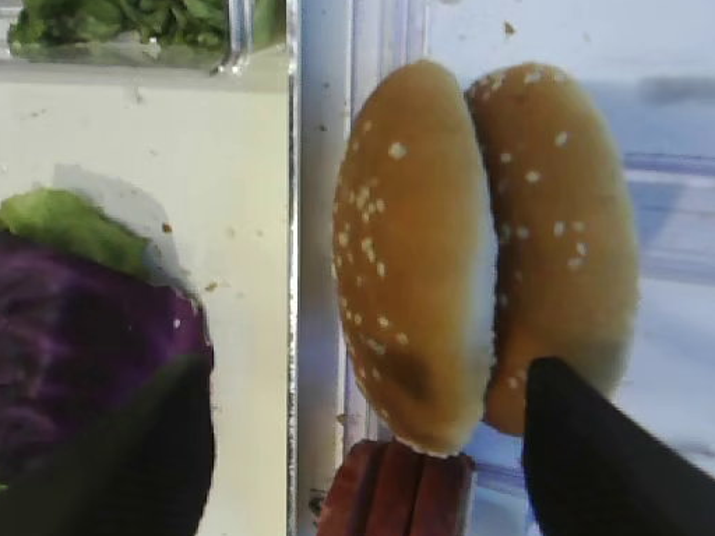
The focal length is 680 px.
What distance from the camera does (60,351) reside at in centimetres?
21.8

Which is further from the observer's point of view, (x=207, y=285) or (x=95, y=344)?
(x=207, y=285)

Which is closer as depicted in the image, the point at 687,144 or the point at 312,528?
the point at 687,144

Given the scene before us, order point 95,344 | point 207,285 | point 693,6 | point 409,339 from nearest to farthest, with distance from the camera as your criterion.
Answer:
point 409,339 < point 693,6 < point 95,344 < point 207,285

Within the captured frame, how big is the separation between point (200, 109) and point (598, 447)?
17.9 centimetres

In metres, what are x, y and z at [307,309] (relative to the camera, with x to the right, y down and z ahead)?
(-0.017, 0.014, 0.235)

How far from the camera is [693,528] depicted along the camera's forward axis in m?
0.071

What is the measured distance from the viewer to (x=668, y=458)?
0.086m

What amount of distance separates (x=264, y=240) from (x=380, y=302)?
0.112 meters

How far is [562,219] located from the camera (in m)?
0.128

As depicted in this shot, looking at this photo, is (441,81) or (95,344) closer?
(441,81)

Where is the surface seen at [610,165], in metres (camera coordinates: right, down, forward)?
(0.048, -0.020, 0.129)

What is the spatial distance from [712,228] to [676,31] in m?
0.057

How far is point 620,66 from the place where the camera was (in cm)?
18.9

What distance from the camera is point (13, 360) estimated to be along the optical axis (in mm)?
220

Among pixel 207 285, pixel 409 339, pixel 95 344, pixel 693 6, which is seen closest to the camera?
pixel 409 339

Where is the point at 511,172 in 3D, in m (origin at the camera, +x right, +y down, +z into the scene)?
(0.030, -0.019, 0.133)

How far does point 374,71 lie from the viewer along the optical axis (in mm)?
209

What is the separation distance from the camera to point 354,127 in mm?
152

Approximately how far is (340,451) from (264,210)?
0.094 metres

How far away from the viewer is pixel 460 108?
13.5cm

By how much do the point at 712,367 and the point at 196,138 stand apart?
180 mm

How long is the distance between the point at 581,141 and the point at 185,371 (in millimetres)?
83
